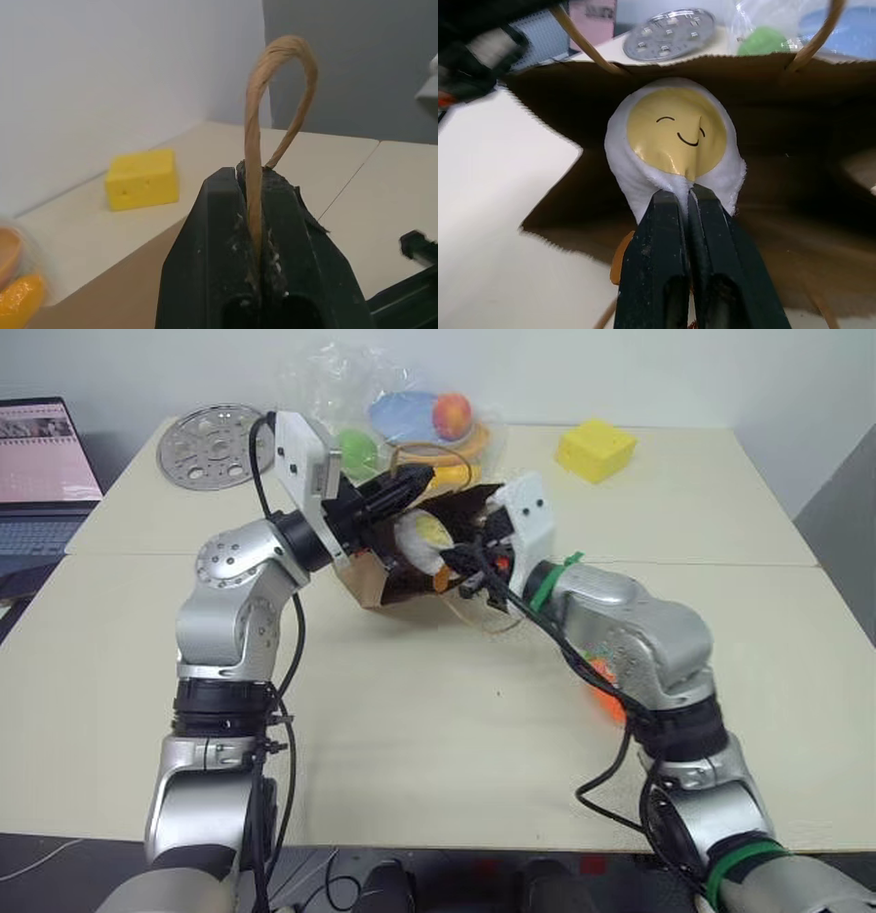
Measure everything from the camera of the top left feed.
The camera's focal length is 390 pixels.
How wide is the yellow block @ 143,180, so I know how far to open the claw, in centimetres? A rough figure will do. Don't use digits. Ten centimetres
